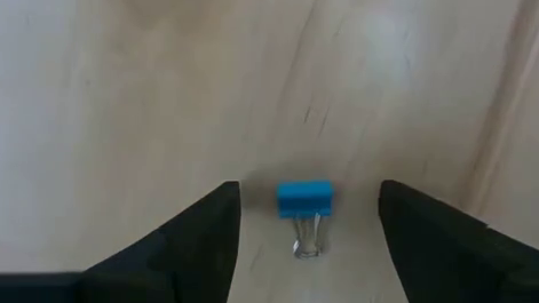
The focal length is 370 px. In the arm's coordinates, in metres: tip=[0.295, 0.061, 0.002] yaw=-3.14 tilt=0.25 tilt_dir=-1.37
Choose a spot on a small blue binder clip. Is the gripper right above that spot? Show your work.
Small blue binder clip: pixel (306, 198)
Where the gripper would land: (312, 195)
Gap right in the image ≈ -0.002 m
Gap up in the image ≈ 0.001 m
Image right, in the arm's axes = (cos(yaw), sin(yaw)) = (cos(-3.14), sin(-3.14)) = (-1.000, -0.002)
Image up, in the arm's axes = (-sin(yaw), cos(yaw)) = (0.002, -1.000)
Move = gap right * image right + gap up * image up = -0.002 * (-1.000, -0.002) + 0.001 * (0.002, -1.000) = (0.002, -0.001) m
Target = tip + move = (0.295, 0.061) + (0.002, -0.001) = (0.297, 0.060) m
Distance to move = sqrt(0.002^2 + (-0.001)^2) = 0.002 m
Lined up (within 0.02 m)? 0.002 < 0.02, so yes
